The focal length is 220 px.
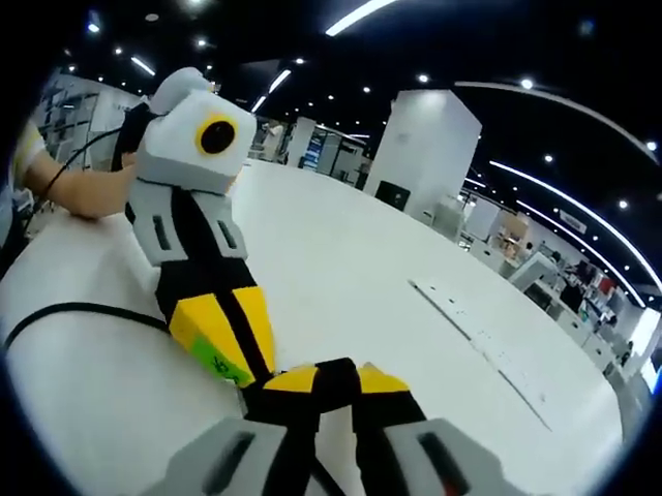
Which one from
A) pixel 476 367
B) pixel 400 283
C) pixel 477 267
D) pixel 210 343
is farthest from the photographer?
pixel 477 267

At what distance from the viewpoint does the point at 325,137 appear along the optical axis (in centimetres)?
563.3

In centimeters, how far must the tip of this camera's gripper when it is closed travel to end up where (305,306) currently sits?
7.0

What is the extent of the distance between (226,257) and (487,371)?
25.8 cm

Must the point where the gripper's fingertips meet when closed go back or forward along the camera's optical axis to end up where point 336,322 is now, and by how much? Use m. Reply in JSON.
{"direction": "forward", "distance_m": 0.051}

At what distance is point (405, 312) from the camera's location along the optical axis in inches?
8.95

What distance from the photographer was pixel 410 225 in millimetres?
766

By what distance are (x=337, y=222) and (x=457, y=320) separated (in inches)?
12.60

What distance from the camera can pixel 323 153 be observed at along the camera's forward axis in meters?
5.820

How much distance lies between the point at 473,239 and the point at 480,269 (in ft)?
5.251

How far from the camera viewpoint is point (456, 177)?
8.389 feet

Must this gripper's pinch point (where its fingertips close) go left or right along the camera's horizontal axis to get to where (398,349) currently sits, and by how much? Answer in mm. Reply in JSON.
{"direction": "right", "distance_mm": 44}

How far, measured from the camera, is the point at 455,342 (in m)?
0.200

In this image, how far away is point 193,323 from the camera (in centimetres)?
7.6

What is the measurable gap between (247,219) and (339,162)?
6.173 metres

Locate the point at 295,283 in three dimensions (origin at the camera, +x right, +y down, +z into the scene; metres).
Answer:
(-0.038, 0.023, 0.211)

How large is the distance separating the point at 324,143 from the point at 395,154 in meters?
3.776

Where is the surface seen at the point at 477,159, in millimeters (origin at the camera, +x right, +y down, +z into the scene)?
(3368, -2385, 3885)

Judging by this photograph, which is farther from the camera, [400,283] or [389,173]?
[389,173]

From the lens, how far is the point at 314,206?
0.551 metres

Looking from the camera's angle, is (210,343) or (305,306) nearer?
(210,343)

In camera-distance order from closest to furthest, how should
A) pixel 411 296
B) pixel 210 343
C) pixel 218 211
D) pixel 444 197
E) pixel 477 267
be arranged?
pixel 210 343 < pixel 218 211 < pixel 411 296 < pixel 477 267 < pixel 444 197

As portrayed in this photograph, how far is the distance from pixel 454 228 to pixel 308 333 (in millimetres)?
2311

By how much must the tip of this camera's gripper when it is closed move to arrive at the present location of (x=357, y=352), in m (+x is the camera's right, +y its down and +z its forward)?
(0.006, 0.015, 0.026)

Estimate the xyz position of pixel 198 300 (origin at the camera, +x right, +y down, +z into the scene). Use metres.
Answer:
(-0.060, 0.018, 0.082)

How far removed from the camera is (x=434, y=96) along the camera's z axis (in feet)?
6.780

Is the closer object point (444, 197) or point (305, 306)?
point (305, 306)
